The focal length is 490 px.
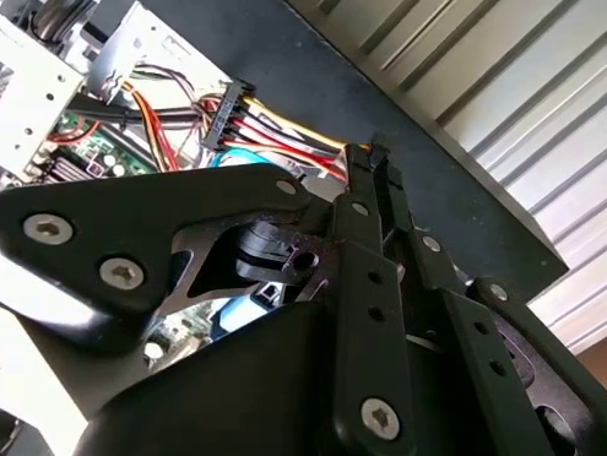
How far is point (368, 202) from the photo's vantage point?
12.4 cm

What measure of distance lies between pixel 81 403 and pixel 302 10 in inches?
6.03

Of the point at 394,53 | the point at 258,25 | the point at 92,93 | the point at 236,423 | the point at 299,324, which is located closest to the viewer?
the point at 236,423

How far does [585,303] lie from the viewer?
1.479 ft

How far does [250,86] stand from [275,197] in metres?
0.089

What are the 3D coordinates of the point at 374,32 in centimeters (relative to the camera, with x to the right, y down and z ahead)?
(5.0, -13.7, 33.4)

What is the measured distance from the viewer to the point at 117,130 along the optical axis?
1.224 ft

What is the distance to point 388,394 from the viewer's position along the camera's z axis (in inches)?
2.71

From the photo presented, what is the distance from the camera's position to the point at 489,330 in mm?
93

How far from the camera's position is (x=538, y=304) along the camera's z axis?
45.5 cm

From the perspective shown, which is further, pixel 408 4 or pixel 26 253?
pixel 408 4

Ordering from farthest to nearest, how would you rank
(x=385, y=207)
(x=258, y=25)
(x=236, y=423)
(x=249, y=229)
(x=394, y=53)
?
(x=394, y=53)
(x=258, y=25)
(x=385, y=207)
(x=249, y=229)
(x=236, y=423)

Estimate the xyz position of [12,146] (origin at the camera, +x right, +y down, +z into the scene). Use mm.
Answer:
(-124, -35, 214)

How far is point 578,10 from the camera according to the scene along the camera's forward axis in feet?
1.038

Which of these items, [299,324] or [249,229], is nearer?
[299,324]

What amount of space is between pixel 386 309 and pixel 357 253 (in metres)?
0.015

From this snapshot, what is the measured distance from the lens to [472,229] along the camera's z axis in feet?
0.691

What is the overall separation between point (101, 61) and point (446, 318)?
27.7cm

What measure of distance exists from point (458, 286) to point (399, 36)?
0.268 m

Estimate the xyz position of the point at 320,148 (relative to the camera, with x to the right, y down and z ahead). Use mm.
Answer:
(7, -32, 196)

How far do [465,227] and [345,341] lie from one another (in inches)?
5.99

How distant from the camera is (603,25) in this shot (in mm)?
320
